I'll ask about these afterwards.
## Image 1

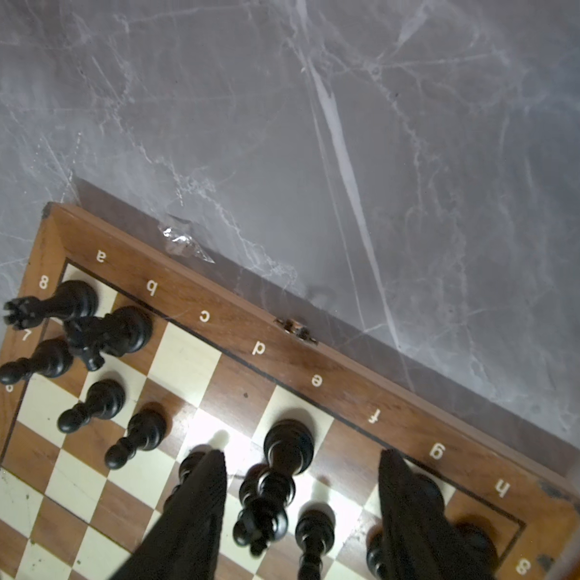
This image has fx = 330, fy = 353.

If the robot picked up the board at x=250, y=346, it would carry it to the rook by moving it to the left in the frame.
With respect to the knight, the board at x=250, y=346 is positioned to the right in the frame.
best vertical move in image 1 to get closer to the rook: up
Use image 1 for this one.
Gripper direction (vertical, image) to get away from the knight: down.
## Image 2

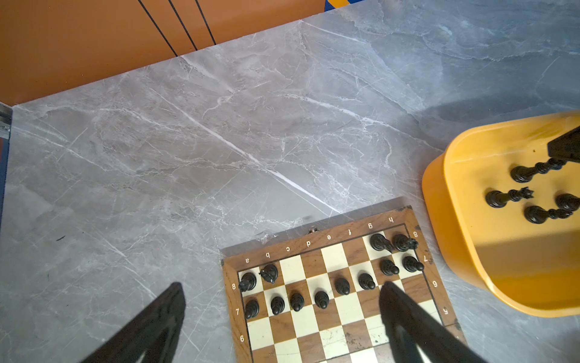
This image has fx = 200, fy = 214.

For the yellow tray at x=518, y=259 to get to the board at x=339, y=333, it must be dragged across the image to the left.
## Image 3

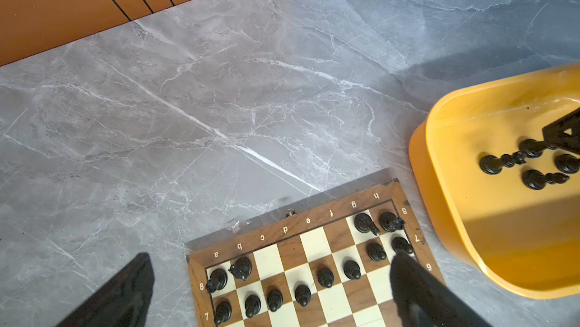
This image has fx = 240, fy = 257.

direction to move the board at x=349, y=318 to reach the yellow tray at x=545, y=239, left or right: right
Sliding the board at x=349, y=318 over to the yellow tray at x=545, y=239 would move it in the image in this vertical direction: up.
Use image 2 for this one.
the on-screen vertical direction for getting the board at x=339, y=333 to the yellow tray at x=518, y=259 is up
